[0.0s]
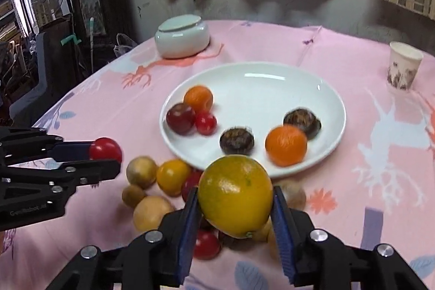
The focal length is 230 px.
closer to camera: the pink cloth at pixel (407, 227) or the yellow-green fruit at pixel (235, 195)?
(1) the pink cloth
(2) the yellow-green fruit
2
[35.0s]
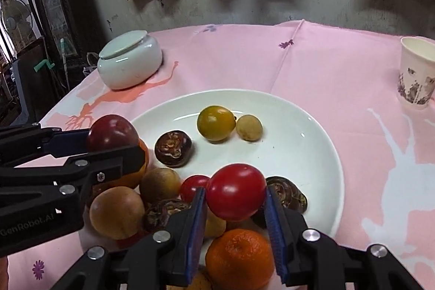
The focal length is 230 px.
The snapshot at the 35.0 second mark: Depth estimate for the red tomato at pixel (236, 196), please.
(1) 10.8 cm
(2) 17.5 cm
1
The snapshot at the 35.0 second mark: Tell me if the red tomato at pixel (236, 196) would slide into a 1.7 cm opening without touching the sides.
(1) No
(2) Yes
1
